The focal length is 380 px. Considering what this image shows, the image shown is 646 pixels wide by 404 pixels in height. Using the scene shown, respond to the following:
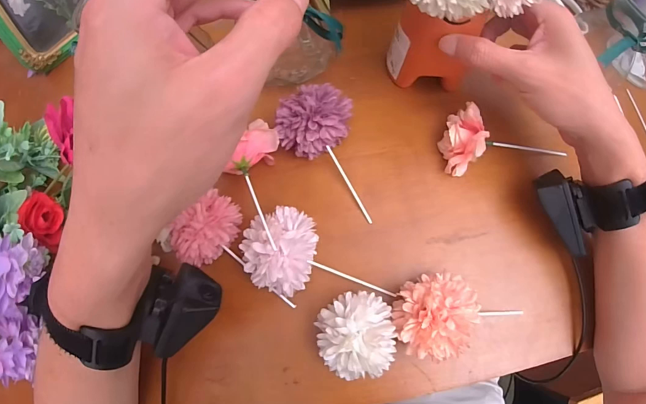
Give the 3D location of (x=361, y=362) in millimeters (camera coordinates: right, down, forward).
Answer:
(26, 112, 246)

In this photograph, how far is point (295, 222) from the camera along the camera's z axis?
27.6 cm

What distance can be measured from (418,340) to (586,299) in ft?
0.54

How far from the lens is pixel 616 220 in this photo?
211 mm

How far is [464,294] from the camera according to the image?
0.810 ft

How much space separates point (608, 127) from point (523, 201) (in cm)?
12.4

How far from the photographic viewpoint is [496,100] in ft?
1.02

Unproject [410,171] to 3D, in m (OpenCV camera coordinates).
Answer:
(0.074, -0.027, 0.317)

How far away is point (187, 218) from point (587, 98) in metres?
0.30

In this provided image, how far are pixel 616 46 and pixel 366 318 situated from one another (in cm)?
28.9

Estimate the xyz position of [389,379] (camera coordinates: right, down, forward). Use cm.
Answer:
(5.2, 14.2, 27.5)

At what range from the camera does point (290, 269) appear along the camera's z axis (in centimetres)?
26.2

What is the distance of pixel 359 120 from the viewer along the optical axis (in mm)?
333

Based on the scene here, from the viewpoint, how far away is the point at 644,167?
0.19 meters

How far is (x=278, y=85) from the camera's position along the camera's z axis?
1.098 ft

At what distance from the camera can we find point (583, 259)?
0.26 metres
